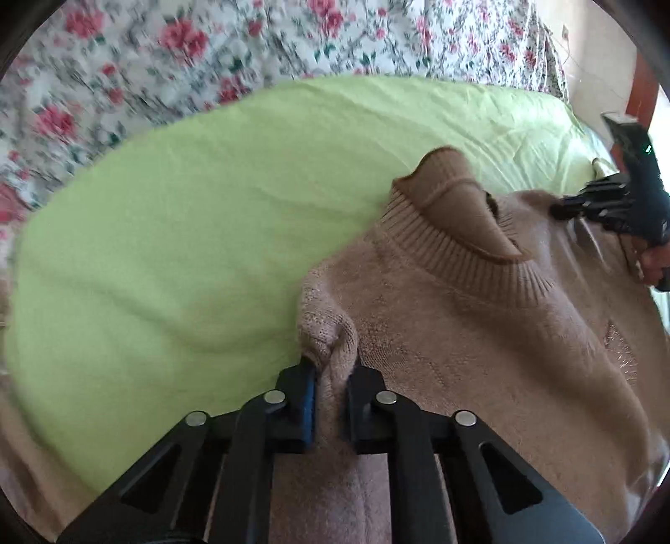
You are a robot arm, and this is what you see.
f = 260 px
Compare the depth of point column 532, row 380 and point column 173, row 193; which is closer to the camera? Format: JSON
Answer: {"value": "point column 532, row 380"}
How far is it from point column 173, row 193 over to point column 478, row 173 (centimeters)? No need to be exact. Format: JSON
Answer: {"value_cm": 27}
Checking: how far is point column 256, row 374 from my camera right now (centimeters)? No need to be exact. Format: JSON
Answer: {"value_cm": 12}
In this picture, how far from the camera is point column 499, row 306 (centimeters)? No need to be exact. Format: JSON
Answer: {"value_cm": 13}
